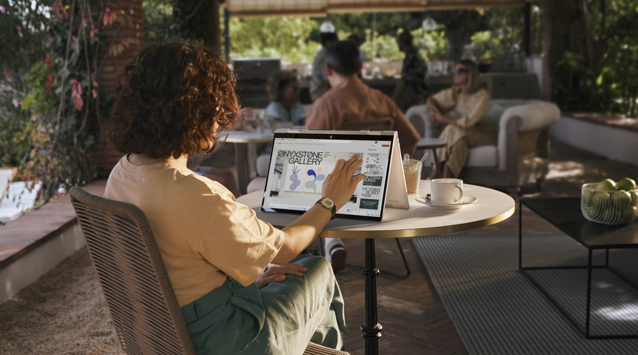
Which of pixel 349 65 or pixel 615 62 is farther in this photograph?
pixel 615 62

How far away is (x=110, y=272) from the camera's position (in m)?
1.50

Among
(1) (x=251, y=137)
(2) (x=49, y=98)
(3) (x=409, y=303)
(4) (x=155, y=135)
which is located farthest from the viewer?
(2) (x=49, y=98)

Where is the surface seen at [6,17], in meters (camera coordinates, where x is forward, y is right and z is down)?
(5.66, -2.99, -1.53)

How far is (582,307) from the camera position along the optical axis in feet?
9.32

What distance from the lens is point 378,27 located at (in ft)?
60.7

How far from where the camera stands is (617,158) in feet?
24.7

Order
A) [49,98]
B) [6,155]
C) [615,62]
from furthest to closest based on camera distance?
1. [615,62]
2. [6,155]
3. [49,98]

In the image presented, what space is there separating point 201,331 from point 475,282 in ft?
7.06

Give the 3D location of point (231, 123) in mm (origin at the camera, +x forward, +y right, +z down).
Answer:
(1518, -224, -138)

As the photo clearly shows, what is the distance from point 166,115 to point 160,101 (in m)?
0.03

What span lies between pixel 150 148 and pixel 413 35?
51.5 feet

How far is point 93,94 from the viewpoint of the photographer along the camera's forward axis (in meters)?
4.97

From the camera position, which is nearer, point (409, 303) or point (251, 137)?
point (409, 303)

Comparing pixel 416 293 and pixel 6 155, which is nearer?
pixel 416 293

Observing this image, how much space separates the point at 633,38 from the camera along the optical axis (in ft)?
28.2

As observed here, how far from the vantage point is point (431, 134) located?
5.95 meters

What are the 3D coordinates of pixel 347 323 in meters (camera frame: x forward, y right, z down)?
(2.74, 0.13, 0.68)

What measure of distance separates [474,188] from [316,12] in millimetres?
7953

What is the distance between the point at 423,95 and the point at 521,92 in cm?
543

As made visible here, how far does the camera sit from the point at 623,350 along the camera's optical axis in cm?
238

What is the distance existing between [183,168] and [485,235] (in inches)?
128

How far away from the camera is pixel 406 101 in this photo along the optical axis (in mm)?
7348
